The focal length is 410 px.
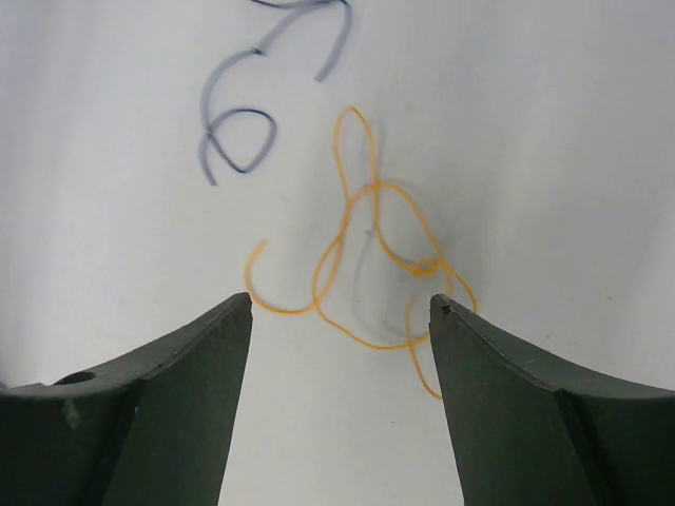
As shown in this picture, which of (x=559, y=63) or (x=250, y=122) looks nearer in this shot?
(x=559, y=63)

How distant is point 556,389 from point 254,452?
28.9 centimetres

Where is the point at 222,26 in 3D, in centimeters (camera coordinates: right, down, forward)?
(-9.9, -18.8, 33.4)

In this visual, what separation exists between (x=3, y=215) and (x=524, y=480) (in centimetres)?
52.8

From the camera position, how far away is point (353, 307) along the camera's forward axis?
0.283 m

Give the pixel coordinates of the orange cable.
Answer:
(427,267)

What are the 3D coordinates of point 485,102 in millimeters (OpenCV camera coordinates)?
(90, -97, 258)

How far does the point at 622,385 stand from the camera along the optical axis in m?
0.072

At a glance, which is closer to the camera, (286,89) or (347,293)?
(347,293)

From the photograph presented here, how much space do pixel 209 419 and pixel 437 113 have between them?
23.3cm

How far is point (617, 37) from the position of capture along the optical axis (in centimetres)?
23.4

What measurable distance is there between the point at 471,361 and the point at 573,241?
6.81 inches

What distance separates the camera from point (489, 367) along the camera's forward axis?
9.0 cm

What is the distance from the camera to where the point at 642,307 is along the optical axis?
223 millimetres

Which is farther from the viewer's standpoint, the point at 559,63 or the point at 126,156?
the point at 126,156

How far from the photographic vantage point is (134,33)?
1.212 ft

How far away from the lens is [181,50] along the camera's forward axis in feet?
1.144

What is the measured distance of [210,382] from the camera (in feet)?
0.342
